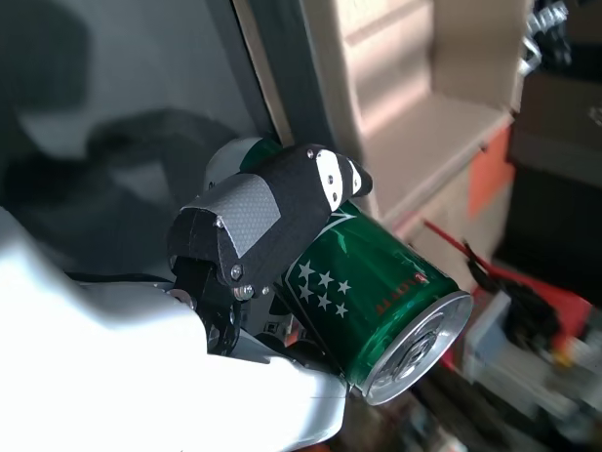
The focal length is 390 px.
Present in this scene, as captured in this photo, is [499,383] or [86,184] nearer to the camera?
[86,184]

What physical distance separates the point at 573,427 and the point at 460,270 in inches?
95.88

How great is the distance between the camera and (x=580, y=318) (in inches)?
67.37

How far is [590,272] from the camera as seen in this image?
283.6 centimetres

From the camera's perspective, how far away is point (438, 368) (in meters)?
2.162

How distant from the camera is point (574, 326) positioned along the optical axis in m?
1.736

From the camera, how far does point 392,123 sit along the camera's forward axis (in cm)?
37.4

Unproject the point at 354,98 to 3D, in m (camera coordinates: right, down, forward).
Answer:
(0.030, -0.071, 0.213)

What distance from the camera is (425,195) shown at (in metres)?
0.315

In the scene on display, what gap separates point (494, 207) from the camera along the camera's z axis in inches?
115.35

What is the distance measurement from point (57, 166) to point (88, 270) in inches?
2.94

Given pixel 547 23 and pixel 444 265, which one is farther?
pixel 444 265

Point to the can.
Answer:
(372, 284)

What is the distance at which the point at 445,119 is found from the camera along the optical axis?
35.9 centimetres

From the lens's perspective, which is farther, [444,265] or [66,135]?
[444,265]

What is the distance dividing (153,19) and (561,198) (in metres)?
3.109

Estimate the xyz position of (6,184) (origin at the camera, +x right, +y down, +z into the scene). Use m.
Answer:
(-0.157, -0.022, 0.203)

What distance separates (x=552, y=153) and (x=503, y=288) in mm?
1160
